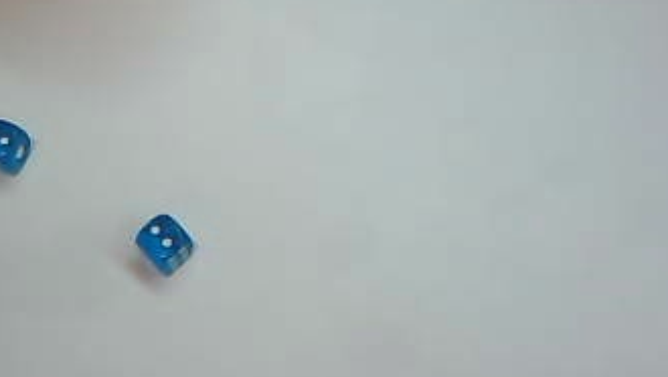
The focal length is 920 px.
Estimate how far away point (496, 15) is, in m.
0.28
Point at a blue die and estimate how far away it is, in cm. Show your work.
Pixel: (162, 242)
Endpoints: (146, 224), (183, 261)
Apparent size = sqrt((183 - 146)^2 + (261 - 224)^2) = 52 px
Physical size ≈ 1.4 cm
Depth = focal length * physical size / apparent size = 920 * 1.4 / 52 = 24.8 cm
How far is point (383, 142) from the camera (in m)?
0.26
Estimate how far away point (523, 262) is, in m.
0.24
